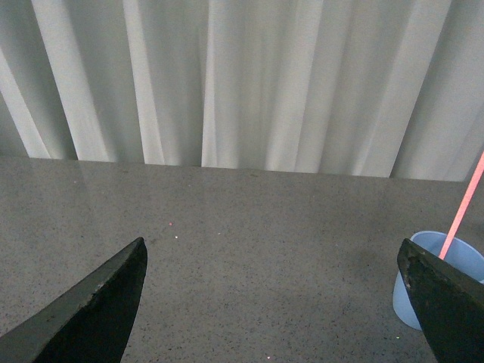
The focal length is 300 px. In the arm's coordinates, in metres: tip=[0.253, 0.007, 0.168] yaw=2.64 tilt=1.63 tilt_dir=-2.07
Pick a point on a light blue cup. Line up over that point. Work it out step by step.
Light blue cup: pixel (463, 256)
Going straight down, the gripper lands: below the image
Gap right in the image ≈ 0.251 m
Gap up in the image ≈ 0.189 m
Image right, in the arm's axes = (cos(yaw), sin(yaw)) = (cos(2.64), sin(2.64)) = (-0.877, 0.481)
Image up, in the arm's axes = (-sin(yaw), cos(yaw)) = (-0.481, -0.877)
Move = gap right * image right + gap up * image up = 0.251 * (-0.877, 0.481) + 0.189 * (-0.481, -0.877) = (-0.311, -0.045) m
Target = tip + move = (0.253, 0.007) + (-0.311, -0.045) = (-0.058, -0.038) m
Length of the move = sqrt((-0.311)^2 + (-0.045)^2) = 0.314 m
Lined up to begin with (within 0.02 m)? 0.314 >= 0.02, so no
